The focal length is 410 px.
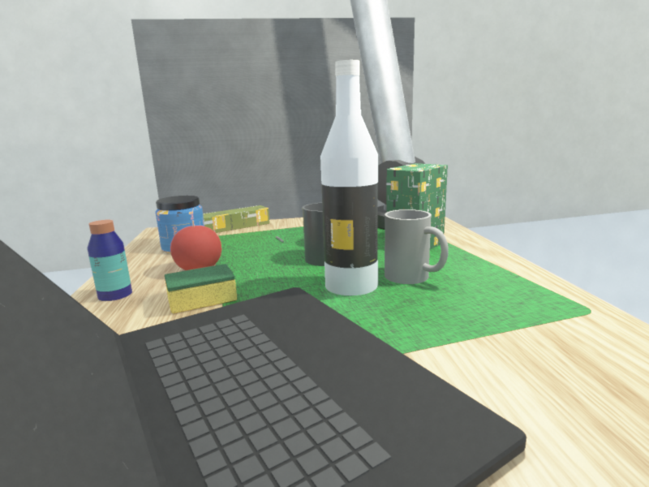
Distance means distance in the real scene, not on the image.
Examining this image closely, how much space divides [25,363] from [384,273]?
469mm

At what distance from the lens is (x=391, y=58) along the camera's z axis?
82.7cm

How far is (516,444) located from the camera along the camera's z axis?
0.939 ft

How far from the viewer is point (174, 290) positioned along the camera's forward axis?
1.707 feet

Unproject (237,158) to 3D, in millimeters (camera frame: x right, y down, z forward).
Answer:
(-245, -238, 1154)

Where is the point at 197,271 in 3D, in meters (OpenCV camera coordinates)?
(-0.176, 0.039, 0.570)

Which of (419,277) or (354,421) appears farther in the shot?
(419,277)

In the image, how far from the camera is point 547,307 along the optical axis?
510 mm

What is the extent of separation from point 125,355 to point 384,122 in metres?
0.651

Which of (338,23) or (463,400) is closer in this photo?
(463,400)

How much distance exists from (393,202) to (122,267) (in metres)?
0.442

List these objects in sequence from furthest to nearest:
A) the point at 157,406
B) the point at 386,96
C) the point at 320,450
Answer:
the point at 386,96 > the point at 157,406 > the point at 320,450

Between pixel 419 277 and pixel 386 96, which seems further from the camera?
pixel 386 96

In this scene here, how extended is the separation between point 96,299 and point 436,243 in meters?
0.563

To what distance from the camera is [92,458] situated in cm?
21.6

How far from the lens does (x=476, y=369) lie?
1.285 feet

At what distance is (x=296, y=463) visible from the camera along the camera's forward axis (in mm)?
276

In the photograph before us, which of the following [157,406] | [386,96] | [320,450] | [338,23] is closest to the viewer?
[320,450]

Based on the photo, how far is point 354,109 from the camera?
51.6cm

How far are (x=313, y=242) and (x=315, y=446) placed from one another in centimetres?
41.0

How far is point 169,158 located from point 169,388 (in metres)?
0.898

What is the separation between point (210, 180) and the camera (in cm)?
116.0

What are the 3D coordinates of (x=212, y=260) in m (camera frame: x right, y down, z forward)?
(-0.180, 0.028, 0.657)
